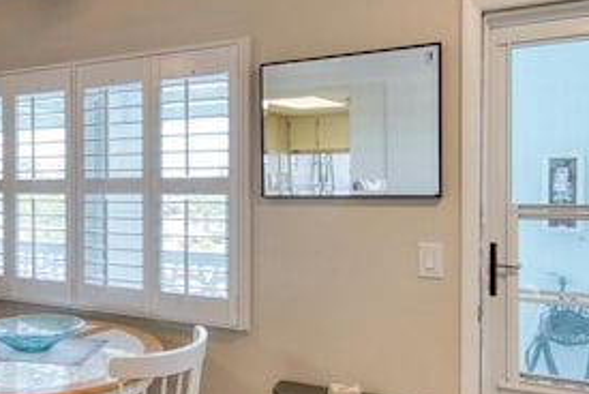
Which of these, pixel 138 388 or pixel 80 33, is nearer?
pixel 138 388

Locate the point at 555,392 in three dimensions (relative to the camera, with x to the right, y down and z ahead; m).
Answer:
(0.91, 0.70, 2.42)

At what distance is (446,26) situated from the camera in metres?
2.44

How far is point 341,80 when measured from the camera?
2554 millimetres

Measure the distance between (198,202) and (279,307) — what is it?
59 cm

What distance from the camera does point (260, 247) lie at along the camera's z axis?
8.94 ft

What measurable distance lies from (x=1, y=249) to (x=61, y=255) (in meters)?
0.44

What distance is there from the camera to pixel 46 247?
3.16 metres

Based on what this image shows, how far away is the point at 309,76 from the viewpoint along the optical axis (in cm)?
260

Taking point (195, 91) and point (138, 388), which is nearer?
point (138, 388)

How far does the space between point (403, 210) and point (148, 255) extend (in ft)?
3.88

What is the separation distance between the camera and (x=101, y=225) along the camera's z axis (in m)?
3.00

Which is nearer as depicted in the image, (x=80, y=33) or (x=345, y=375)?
(x=345, y=375)

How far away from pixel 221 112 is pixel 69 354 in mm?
1206

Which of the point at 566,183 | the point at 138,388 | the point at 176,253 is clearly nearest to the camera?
the point at 138,388

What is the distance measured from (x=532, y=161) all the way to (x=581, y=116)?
0.71ft

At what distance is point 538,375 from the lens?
2.46 metres

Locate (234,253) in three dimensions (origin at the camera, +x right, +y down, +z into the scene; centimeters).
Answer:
(-28, 25, 274)

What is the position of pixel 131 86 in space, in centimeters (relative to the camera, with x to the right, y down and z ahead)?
(-80, -53, 293)

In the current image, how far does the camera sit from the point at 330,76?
2.57 meters

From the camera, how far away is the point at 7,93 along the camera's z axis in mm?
3230

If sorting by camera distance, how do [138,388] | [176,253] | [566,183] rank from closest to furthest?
1. [138,388]
2. [566,183]
3. [176,253]

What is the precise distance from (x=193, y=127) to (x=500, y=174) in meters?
1.27
